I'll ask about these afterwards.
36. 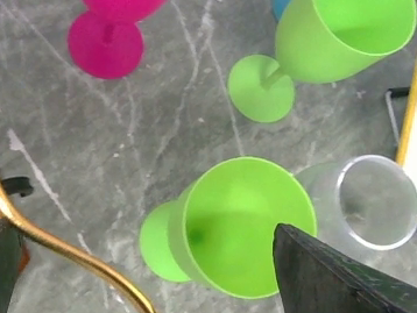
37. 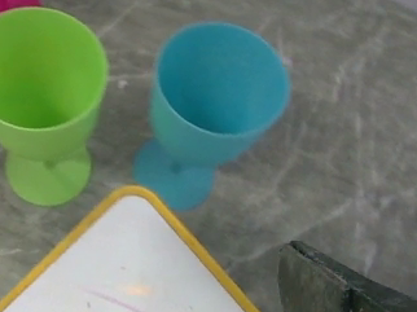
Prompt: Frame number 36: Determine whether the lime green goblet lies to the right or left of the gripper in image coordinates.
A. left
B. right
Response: B

